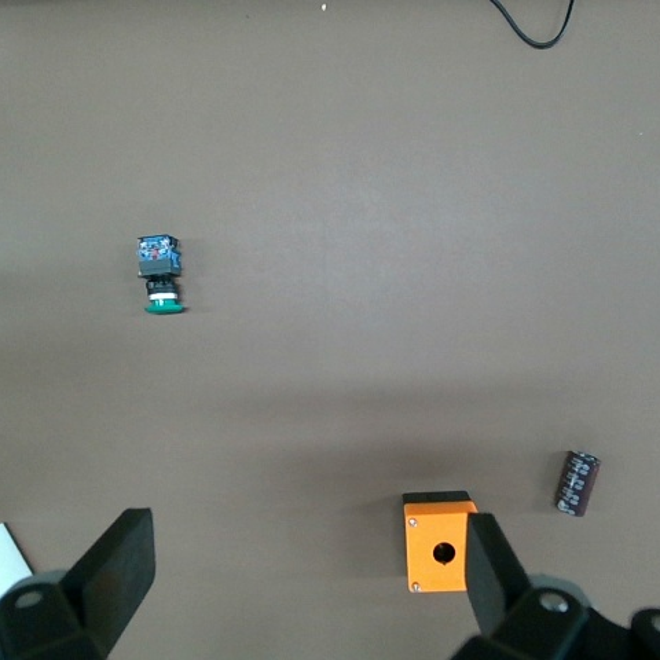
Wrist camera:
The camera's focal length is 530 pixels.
Estimate the distance between the fingertips and the orange box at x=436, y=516. Answer in a sentence. I estimate 39.4 centimetres.
